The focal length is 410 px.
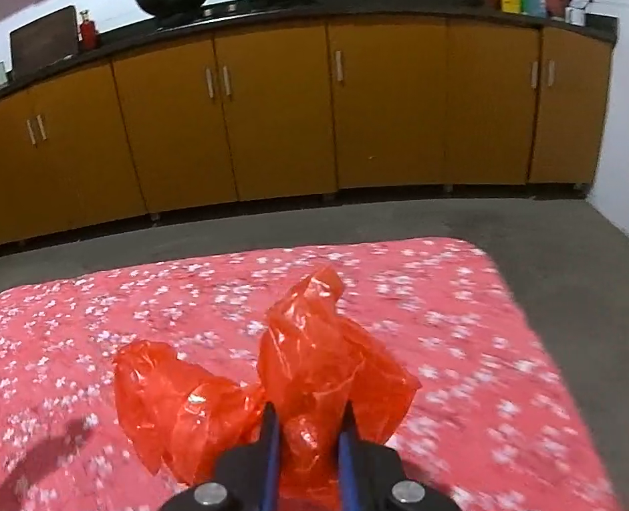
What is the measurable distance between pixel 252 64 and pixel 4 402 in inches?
51.15

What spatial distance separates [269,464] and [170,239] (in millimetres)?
1528

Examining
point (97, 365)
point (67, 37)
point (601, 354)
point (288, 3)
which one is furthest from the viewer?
point (67, 37)

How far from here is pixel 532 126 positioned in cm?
140.8

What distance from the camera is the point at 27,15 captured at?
1472 mm

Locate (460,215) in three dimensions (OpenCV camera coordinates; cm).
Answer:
(54.6, -16.0, 148.1)

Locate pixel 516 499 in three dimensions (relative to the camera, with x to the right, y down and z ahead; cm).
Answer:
(10.5, 12.1, 16.4)

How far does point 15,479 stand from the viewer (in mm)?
184

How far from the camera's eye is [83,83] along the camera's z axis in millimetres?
1255

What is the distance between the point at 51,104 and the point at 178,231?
0.749 m

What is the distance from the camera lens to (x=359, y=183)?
5.093 feet

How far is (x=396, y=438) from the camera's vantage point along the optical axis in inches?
8.14

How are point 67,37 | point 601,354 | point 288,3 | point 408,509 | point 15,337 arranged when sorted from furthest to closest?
point 67,37 → point 288,3 → point 601,354 → point 15,337 → point 408,509

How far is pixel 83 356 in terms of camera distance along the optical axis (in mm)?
282

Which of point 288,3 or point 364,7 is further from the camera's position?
point 288,3

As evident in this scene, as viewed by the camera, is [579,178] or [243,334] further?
[579,178]

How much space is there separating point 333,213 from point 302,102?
431 millimetres

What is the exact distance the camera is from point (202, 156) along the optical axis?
1463 mm

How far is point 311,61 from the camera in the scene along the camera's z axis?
1296 millimetres

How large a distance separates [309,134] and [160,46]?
2.056 feet

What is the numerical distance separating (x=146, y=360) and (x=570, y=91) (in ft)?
5.695

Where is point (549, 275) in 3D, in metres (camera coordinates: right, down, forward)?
(0.741, 0.040, 1.147)

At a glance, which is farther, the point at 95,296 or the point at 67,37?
the point at 67,37
